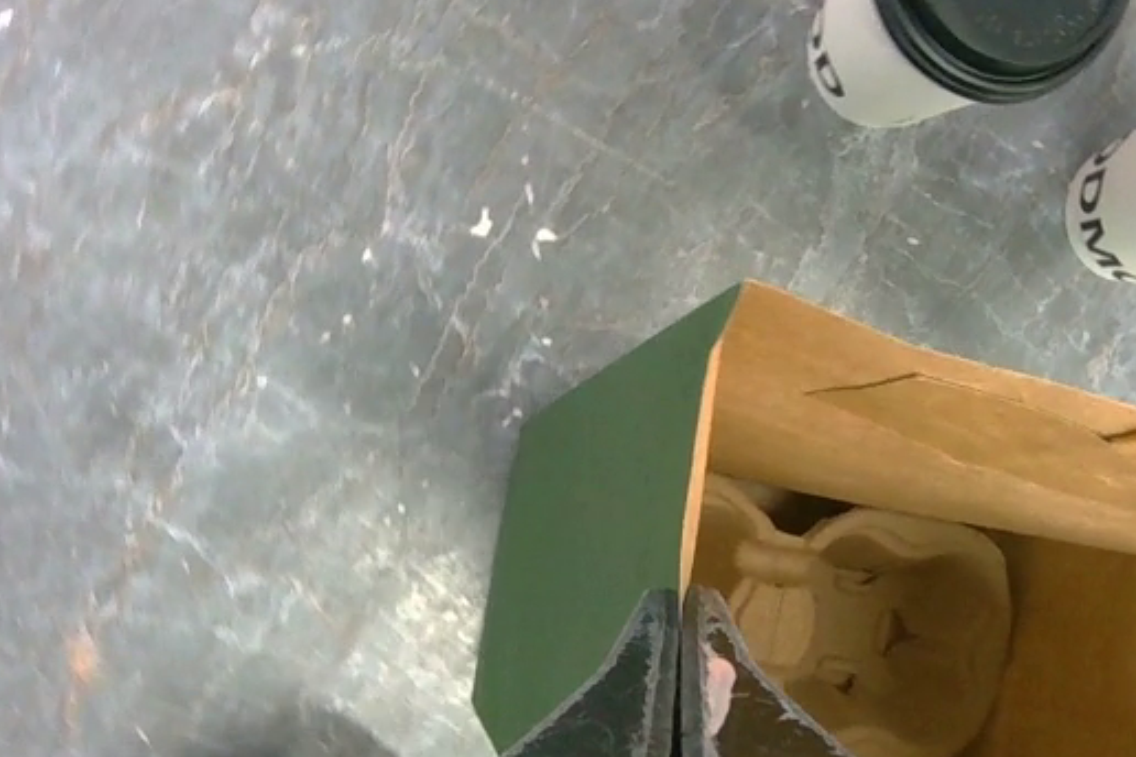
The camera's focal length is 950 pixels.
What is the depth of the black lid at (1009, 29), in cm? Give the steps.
True span ≈ 7.2 cm
Endpoints: (888, 29), (1115, 29)
Span in pixels = 1115 − 888 = 227 px
Distance = focal length × true span ÷ span in pixels = 950 × 7.2 ÷ 227 = 30.1 cm
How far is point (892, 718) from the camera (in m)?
0.373
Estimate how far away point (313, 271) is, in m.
0.369
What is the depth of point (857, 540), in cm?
37.0
